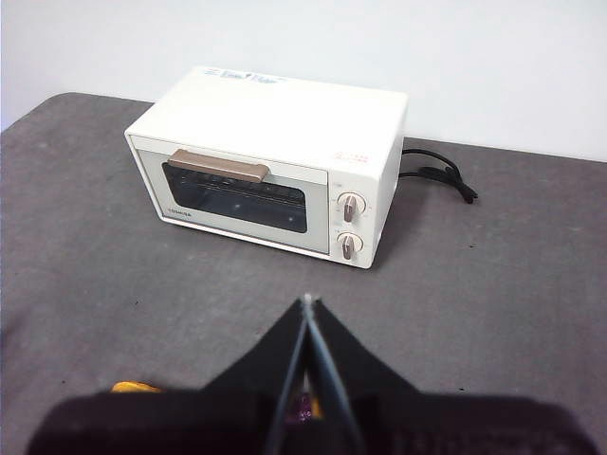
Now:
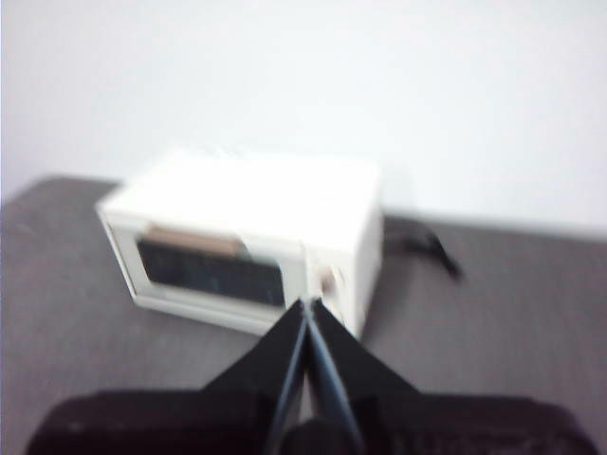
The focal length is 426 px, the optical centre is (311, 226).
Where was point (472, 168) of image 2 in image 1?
[495, 90]
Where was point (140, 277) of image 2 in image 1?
[166, 197]
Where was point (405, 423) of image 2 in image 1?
on the gripper
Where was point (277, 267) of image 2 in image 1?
[300, 192]
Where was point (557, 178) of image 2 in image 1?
[580, 103]
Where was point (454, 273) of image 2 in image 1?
[468, 197]
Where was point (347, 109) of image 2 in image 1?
[370, 24]
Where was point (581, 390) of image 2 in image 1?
[580, 309]
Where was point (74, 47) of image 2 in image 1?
out of view
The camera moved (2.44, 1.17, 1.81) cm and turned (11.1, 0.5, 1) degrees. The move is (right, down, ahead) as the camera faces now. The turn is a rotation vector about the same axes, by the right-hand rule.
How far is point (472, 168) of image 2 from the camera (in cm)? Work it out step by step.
Match in image 1: (495, 90)
Lens distortion: small
Corrected for the turn = (495, 90) rotated by (-11.1, -0.5, -1) degrees = (481, 174)
Parallax in x = 481 − 472 = 9 px, too small to triangulate
Depth by eye ≈ 81.4 cm
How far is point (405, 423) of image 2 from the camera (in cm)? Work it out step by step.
Match in image 1: it moves with the camera, so can't triangulate
Depth by eye ≈ 5.3 cm
